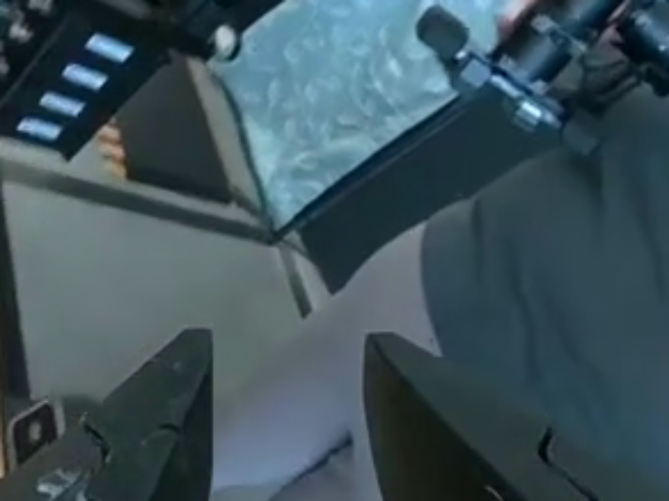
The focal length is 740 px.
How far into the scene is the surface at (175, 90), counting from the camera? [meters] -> 2.467 m
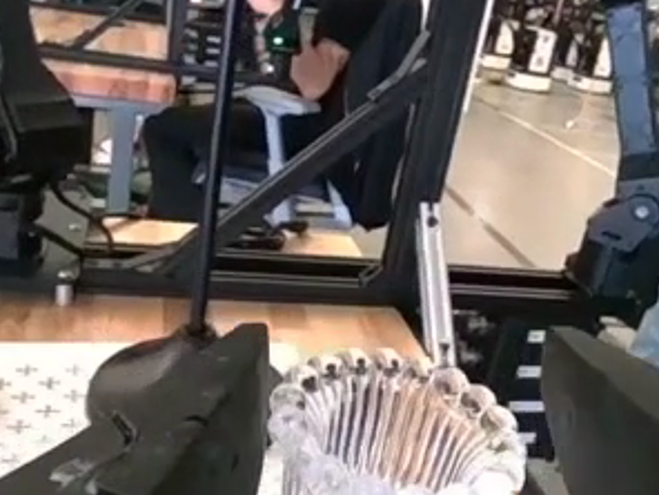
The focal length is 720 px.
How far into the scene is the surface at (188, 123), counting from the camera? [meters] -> 2.050 m
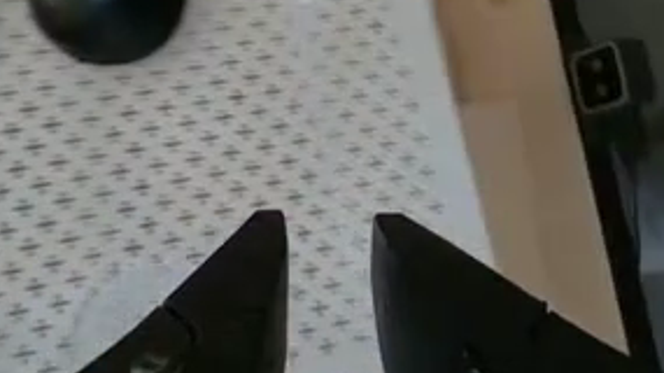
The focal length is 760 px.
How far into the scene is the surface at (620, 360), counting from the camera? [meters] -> 0.068 m
